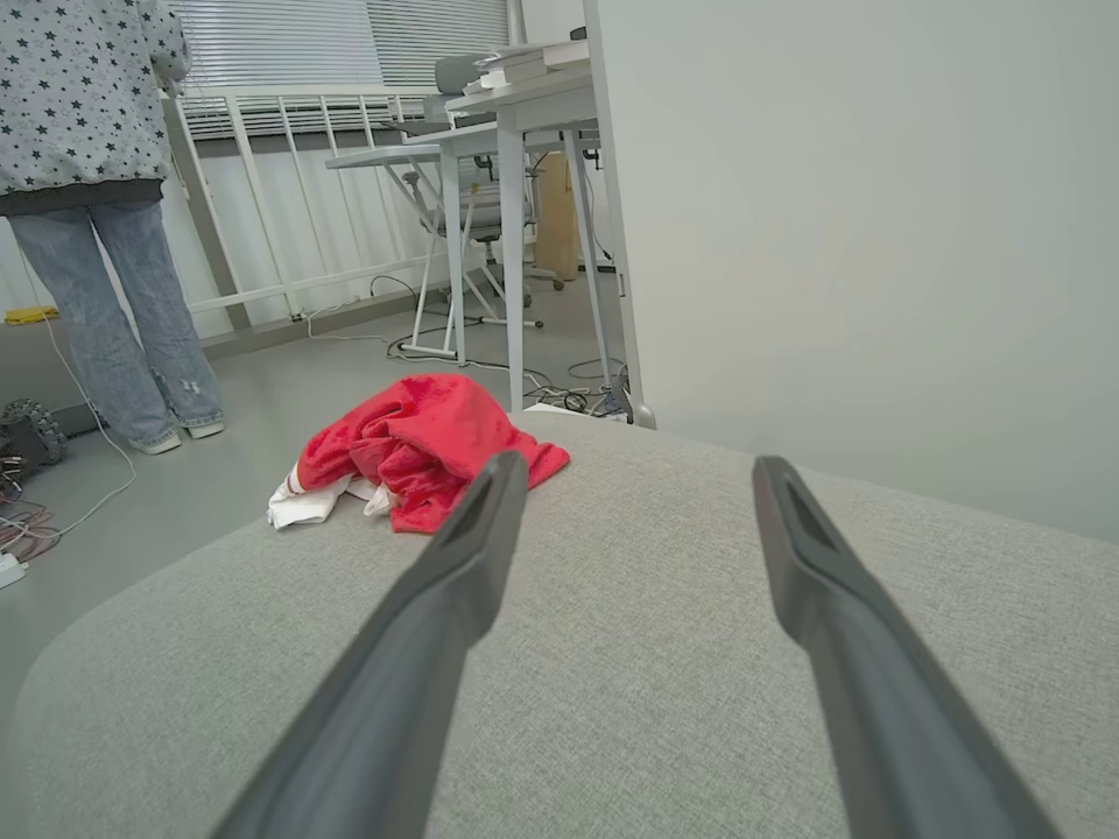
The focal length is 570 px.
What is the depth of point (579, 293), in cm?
319.3
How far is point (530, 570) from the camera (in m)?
0.377
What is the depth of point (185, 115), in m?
2.377
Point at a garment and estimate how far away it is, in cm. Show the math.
Location: (150, 382)
Edge pixels: (83, 208), (159, 441)
Span in the image = √((159 - 83)² + (441 - 208)²) = 245 px
True span ≈ 68.7 cm
Distance from the camera = focal length × true span / span in the image = 570 × 68.7 / 245 = 159.8 cm
